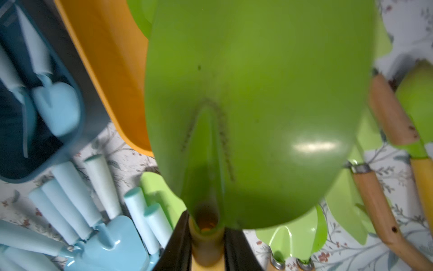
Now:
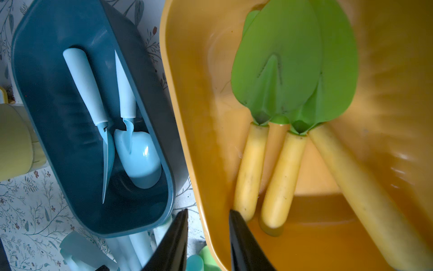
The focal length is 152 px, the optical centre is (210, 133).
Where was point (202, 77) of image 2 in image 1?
[103, 22]
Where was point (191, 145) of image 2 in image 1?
[89, 55]
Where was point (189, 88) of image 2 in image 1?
[85, 21]
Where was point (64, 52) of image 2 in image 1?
out of view
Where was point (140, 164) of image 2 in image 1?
[63, 115]
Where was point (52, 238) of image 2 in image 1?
out of view
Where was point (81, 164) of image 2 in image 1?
out of view
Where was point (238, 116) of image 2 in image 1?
[140, 51]
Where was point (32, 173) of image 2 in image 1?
out of view
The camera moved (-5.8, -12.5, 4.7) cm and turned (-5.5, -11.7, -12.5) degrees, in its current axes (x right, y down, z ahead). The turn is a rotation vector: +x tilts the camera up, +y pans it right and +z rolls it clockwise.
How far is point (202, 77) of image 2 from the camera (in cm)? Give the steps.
Match in image 1: (103, 22)
Lens distortion: small, but non-square pixels can throw off triangulation
Depth by eye ≈ 16.1 cm
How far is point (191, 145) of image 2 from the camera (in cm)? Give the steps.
Match in image 1: (89, 55)
Lens distortion: small, but non-square pixels can throw off triangulation
Depth by eye ≈ 12.7 cm
